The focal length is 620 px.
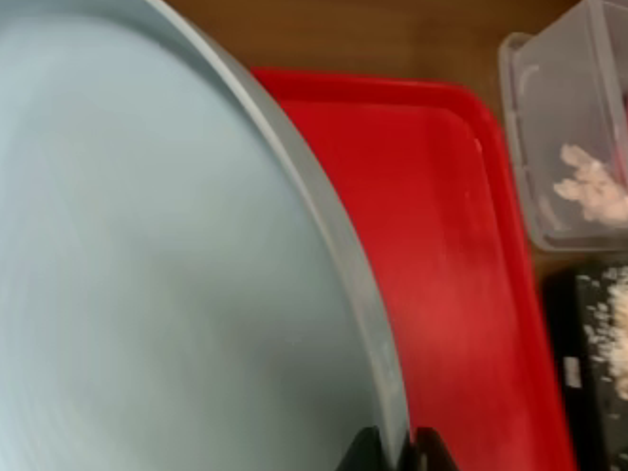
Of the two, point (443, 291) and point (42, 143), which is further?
point (443, 291)

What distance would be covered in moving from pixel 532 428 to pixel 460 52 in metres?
0.292

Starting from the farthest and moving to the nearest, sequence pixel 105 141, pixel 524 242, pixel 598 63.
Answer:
pixel 524 242 > pixel 598 63 > pixel 105 141

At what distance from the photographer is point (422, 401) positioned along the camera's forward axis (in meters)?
0.391

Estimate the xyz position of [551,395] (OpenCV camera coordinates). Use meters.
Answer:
(0.172, 0.117, 0.426)

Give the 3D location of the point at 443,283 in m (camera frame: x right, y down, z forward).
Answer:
(0.090, 0.034, 0.418)

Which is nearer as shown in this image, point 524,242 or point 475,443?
point 475,443

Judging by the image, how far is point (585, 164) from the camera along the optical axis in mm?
473

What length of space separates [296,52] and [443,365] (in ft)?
0.747

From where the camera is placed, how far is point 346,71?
1.383 ft

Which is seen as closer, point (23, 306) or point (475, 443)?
point (23, 306)

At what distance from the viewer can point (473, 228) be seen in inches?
17.40

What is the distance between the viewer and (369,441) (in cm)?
8.4

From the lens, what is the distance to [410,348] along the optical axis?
0.396 meters

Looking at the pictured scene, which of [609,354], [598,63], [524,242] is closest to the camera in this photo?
[598,63]

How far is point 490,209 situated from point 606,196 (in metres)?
0.105

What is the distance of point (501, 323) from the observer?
0.436m

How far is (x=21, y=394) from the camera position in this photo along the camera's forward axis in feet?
0.482

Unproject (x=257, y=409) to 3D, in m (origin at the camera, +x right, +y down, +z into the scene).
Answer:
(-0.010, 0.032, 0.116)

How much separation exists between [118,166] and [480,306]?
350 mm

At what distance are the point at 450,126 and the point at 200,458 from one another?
0.371m

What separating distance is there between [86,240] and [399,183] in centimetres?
30.8

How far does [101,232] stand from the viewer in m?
0.130
